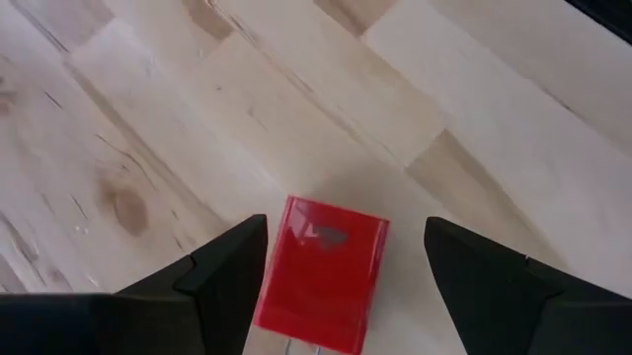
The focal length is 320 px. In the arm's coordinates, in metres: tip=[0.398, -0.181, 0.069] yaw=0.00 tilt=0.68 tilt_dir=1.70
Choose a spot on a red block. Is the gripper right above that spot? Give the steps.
Red block: at (321, 272)
Spot straight below the gripper: (348, 243)
Error right in the image ≈ -0.011 m
Error up in the image ≈ -0.012 m
Image right, in the arm's axes = (cos(yaw), sin(yaw)) = (cos(0.00), sin(0.00)) = (1.000, 0.000)
Image up, in the arm's axes = (-sin(yaw), cos(yaw)) = (0.000, 1.000)
Move = error right · image right + error up · image up = -0.011 · (1.000, 0.000) + (-0.012) · (0.000, 1.000) = (-0.011, -0.012) m
Goal = tip + move = (0.398, -0.181) + (-0.011, -0.012) = (0.387, -0.193) m
Length of the move = √((-0.011)² + (-0.012)²) = 0.016 m
Lined up (within 0.02 m)? 0.016 < 0.02, so yes
